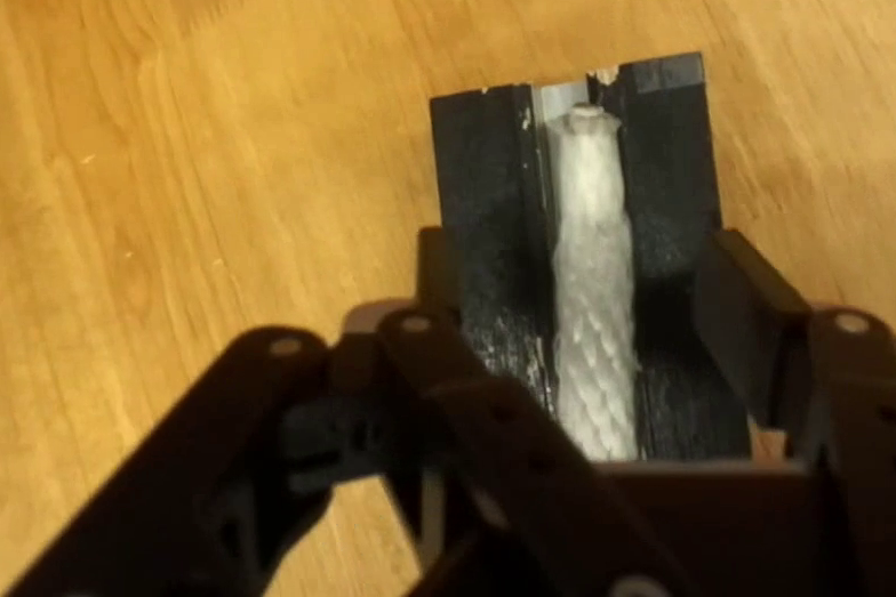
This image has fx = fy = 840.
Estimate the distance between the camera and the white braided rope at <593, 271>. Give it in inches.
8

